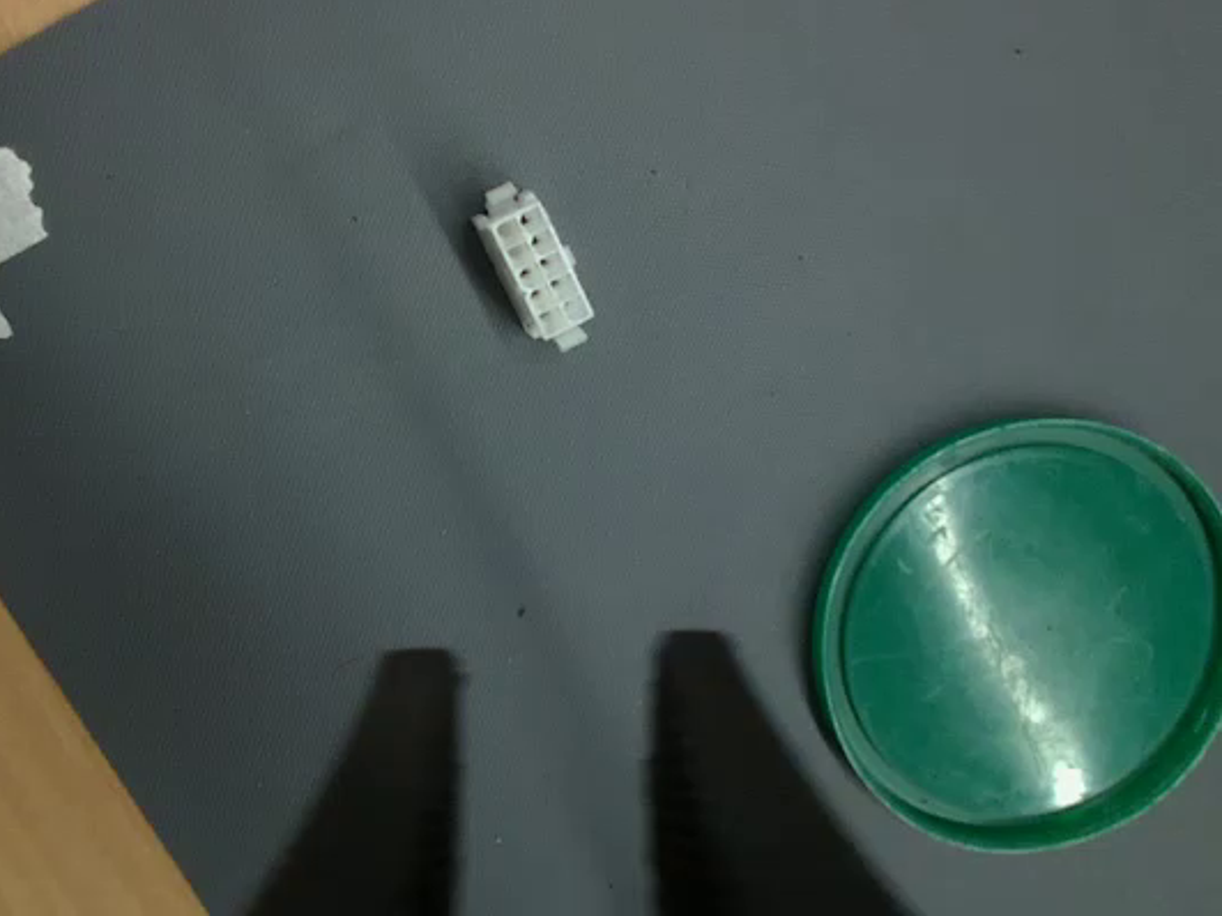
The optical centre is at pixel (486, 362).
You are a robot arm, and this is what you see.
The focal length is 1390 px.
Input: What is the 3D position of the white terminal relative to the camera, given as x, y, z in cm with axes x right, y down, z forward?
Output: (0.9, -1.8, 24.7)
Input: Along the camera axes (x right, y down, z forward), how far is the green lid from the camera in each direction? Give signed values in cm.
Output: (10.4, 6.0, 27.3)
